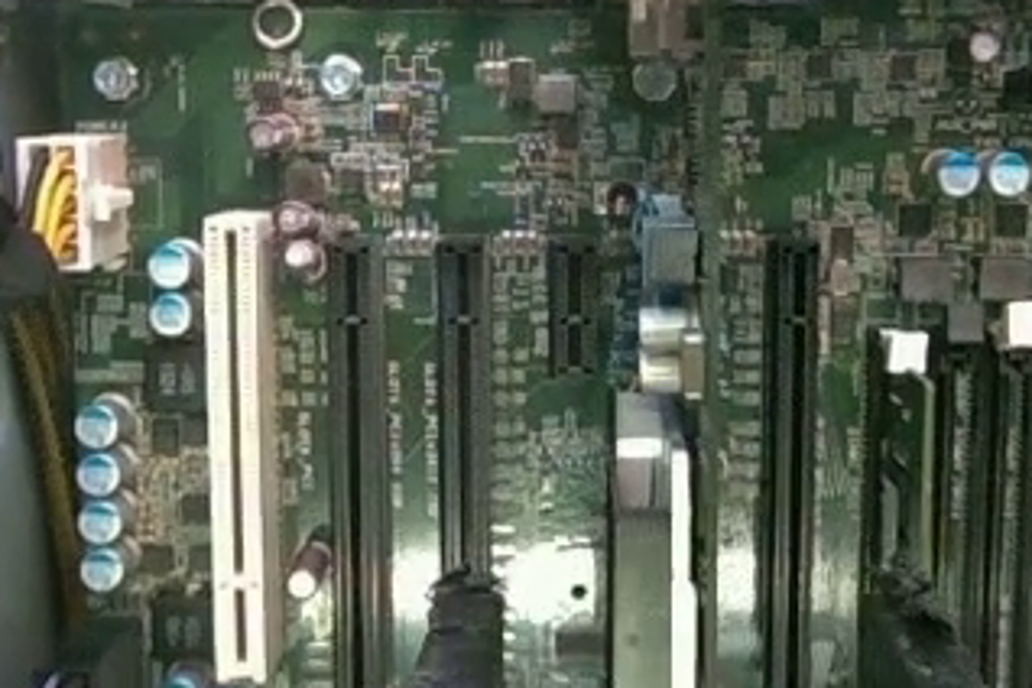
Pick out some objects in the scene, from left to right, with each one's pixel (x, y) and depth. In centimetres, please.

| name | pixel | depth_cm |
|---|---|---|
| blue silver capacitor | [102, 520] | 23.5 |
| blue silver capacitor | [108, 420] | 23.4 |
| blue silver capacitor | [170, 316] | 23.4 |
| blue silver capacitor | [173, 264] | 23.3 |
| white PCI slot | [238, 258] | 22.7 |
| black memory slot | [462, 270] | 23.9 |
| black memory slot | [569, 267] | 23.7 |
| blue silver capacitor | [955, 173] | 23.2 |
| black memory slot | [981, 368] | 24.0 |

